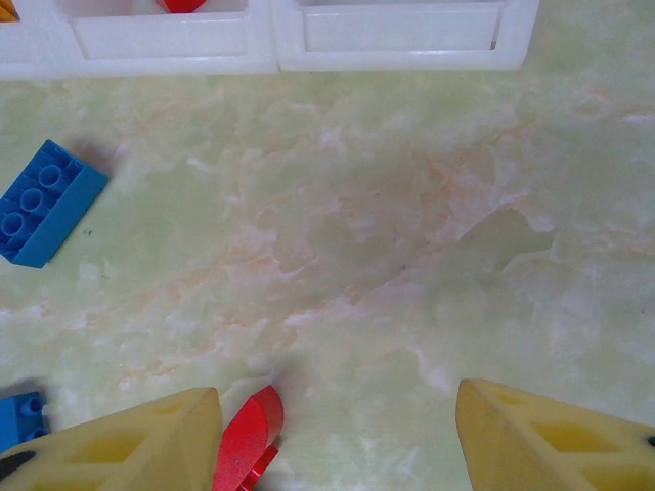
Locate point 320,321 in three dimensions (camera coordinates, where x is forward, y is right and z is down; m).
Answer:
(0.205, -0.005, 0.039)

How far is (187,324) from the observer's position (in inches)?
8.40

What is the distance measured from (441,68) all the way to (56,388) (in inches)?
10.40

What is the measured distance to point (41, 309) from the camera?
0.23 m

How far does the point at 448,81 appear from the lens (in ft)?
0.73

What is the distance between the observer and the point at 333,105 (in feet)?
0.75

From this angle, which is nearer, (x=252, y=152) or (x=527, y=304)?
(x=527, y=304)

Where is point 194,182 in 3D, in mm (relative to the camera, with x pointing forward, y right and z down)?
(229, -78, -37)

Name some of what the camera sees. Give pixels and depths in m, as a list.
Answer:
- table [409, 256]: 0.206 m

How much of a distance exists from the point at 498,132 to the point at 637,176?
2.81 inches

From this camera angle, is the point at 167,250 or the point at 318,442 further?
the point at 167,250

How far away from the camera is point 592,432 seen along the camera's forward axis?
0.221 ft

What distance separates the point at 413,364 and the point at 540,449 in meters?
0.14

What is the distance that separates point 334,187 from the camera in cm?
21.8

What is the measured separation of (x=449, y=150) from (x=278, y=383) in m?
0.15

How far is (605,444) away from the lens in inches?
2.51

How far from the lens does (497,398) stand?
7.9 centimetres

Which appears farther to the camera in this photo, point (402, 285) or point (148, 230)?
point (148, 230)
